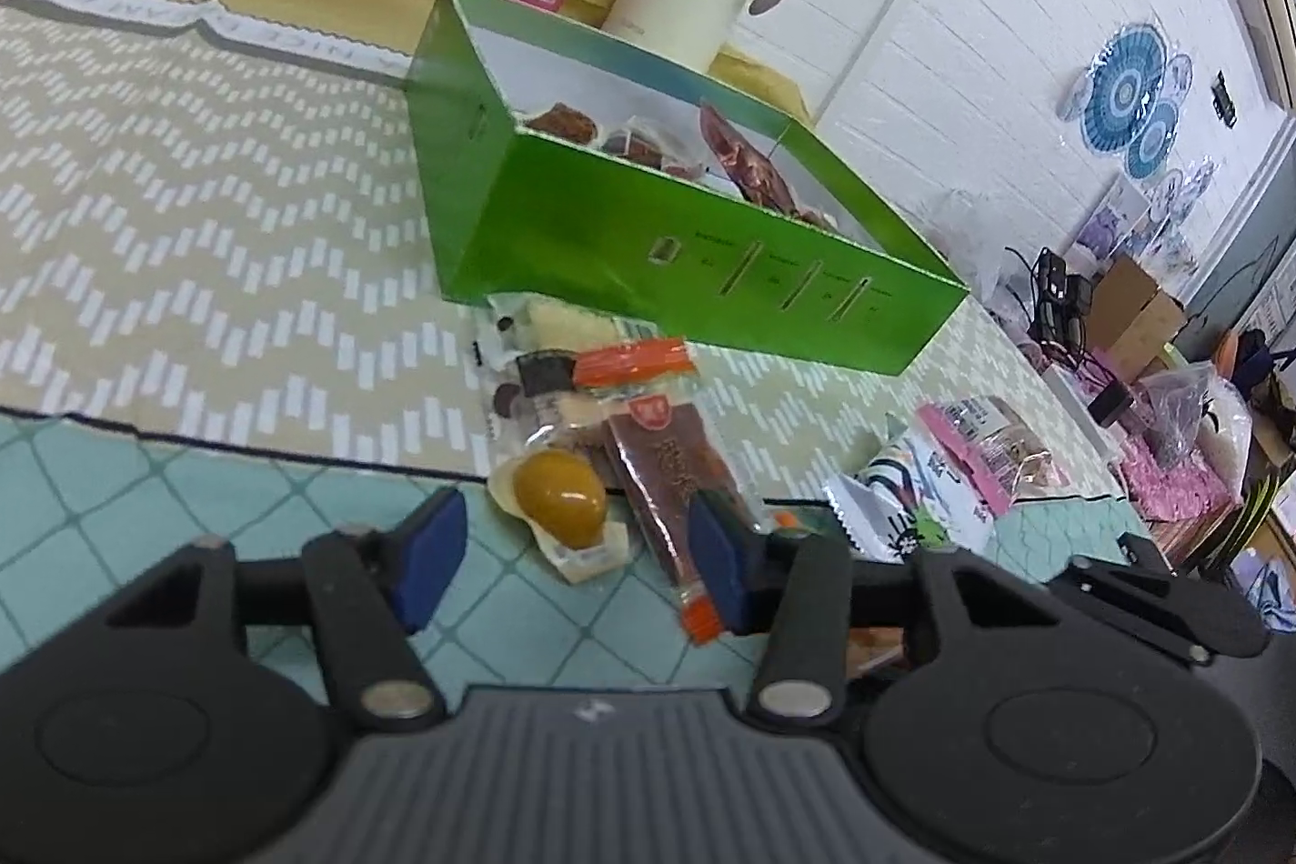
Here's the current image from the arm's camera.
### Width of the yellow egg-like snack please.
About 2.6 cm

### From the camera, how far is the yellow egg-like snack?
About 17.1 cm

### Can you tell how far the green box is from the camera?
About 21.8 cm

